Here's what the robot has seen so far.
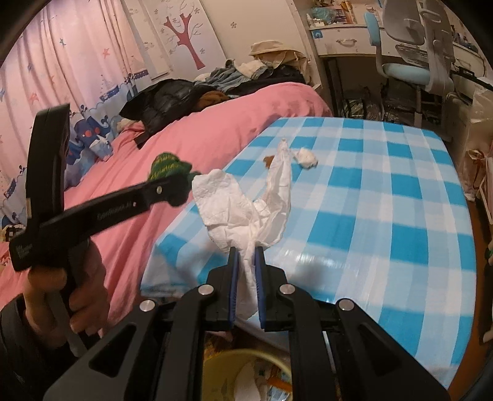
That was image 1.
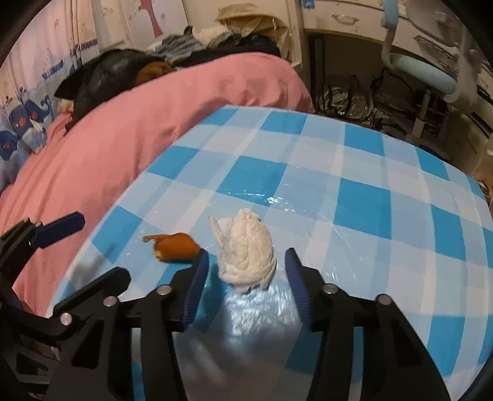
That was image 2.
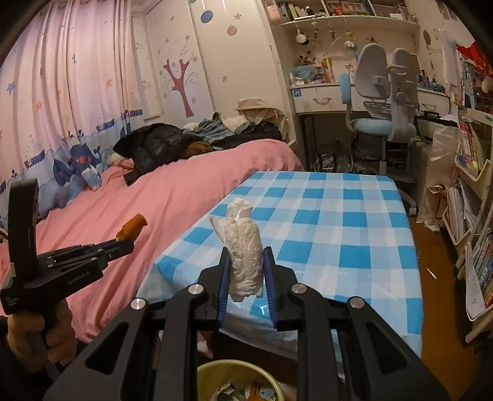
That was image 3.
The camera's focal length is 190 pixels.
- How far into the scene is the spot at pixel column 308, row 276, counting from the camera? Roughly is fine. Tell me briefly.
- The depth is 26 cm.
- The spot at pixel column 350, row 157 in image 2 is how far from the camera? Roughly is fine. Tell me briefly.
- The depth is 19 cm.
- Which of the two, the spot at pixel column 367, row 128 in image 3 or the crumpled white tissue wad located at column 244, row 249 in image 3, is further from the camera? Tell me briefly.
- Looks like the spot at pixel column 367, row 128 in image 3.
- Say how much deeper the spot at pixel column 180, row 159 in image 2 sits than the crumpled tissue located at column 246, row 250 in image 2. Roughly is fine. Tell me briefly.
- Close to 11 cm.
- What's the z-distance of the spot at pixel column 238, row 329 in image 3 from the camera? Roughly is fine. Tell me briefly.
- Looks like 26 cm.
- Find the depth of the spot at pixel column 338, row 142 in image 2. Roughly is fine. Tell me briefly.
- The spot at pixel column 338, row 142 in image 2 sits about 21 cm away.
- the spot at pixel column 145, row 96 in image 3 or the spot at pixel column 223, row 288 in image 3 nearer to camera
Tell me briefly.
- It's the spot at pixel column 223, row 288 in image 3.
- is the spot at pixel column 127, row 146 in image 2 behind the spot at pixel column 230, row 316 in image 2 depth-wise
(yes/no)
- yes
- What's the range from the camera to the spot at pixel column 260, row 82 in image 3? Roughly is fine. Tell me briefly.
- 114 cm.
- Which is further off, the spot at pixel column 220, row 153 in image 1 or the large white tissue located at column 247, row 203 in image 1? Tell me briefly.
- I'd go with the spot at pixel column 220, row 153 in image 1.
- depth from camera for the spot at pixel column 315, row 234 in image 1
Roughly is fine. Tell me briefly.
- It's 23 cm away.
